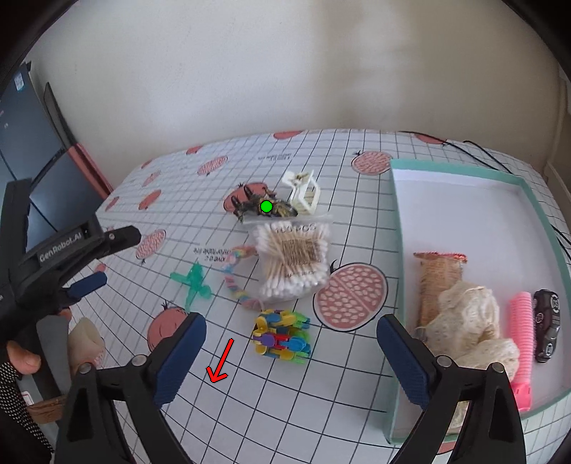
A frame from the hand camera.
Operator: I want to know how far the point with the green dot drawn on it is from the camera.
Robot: 9.6 inches
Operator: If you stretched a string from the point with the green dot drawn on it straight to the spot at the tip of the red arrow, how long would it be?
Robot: 7.5 inches
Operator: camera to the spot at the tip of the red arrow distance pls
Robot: 6.5 inches
